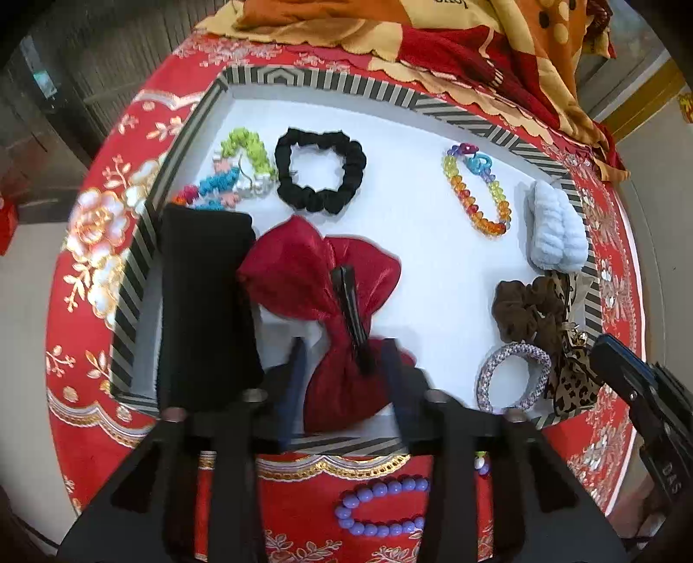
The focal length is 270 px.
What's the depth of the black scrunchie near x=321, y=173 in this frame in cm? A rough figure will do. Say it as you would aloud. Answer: Sixteen centimetres
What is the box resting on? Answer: A red floral cloth
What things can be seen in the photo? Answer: A shallow box holds scrunchies, beaded bracelets, a dark red bow and a folded black item, with a purple beaded bracelet and a patterned cloth outside it.
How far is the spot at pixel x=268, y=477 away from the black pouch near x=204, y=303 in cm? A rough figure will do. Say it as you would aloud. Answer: Eleven centimetres
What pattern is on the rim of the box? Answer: Black and white stripes
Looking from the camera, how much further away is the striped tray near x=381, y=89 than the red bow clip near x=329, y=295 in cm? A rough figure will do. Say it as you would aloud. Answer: Three centimetres
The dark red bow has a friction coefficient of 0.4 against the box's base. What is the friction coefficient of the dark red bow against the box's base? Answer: 0.4
